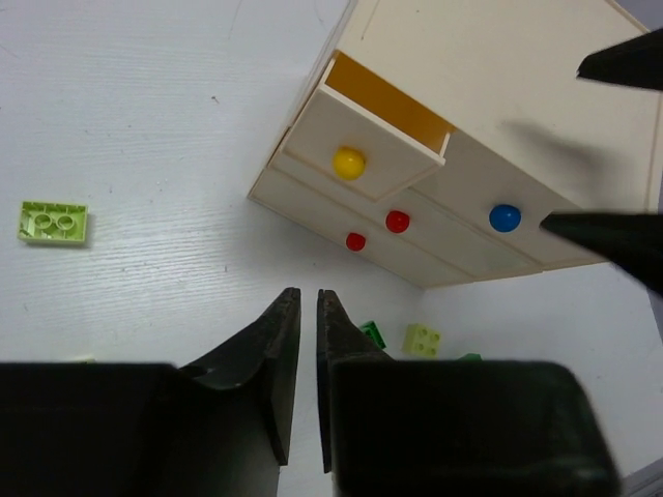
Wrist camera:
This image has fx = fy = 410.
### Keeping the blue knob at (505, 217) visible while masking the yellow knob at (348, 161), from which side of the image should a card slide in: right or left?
left

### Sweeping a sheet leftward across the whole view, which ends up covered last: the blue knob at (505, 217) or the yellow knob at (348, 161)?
the yellow knob

